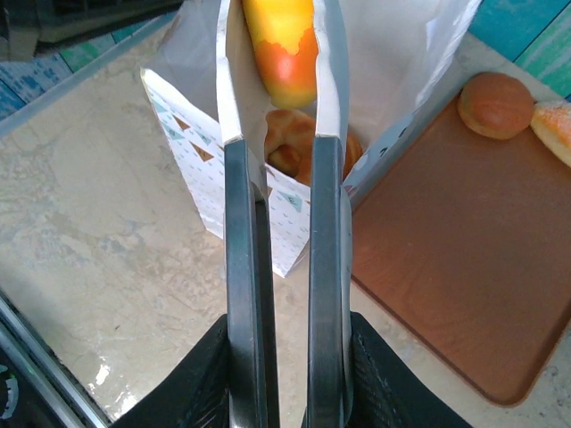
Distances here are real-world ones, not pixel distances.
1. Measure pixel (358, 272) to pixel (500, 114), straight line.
Somewhere around 27.7 cm.
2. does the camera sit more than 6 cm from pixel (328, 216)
yes
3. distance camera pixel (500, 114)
Maybe 44.7 cm.
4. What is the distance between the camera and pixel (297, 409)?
Pixel (297, 409) sits about 36.1 cm away.
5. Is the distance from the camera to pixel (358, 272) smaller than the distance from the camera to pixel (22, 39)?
no
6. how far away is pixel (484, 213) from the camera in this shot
About 44.0 cm.
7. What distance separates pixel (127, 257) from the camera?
It's about 40.1 cm away.
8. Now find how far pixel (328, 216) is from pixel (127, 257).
About 37.2 cm apart.
